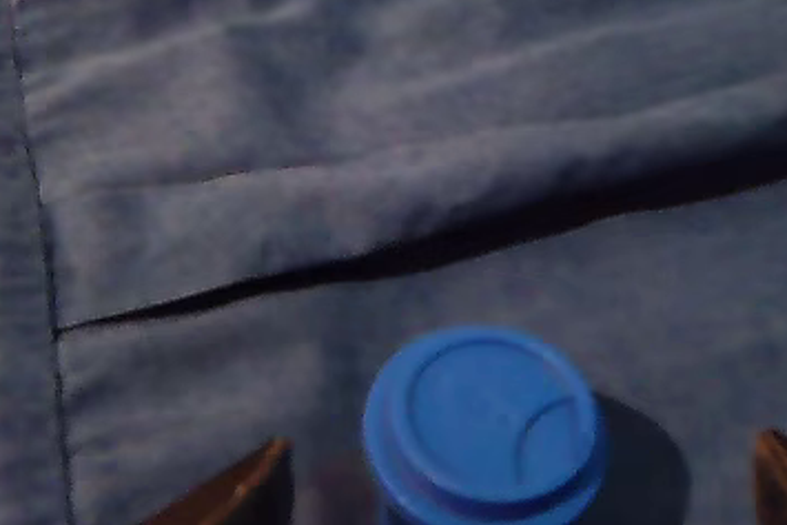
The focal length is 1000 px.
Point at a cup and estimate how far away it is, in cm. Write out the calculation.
Pixel: (484, 437)
Opposite edges: (375, 478), (603, 433)
Size in pixels = sqrt((603 - 375)^2 + (478 - 433)^2) = 232 px
Real size: about 3.3 cm
Distance from the camera = focal length * real size / size in pixels = 1000 * 3.3 / 232 = 14.2 cm
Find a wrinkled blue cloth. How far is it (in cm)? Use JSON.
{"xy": [229, 49], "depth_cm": 23.6}
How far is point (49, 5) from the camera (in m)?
0.236
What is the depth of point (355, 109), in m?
0.233
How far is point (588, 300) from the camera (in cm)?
20.7
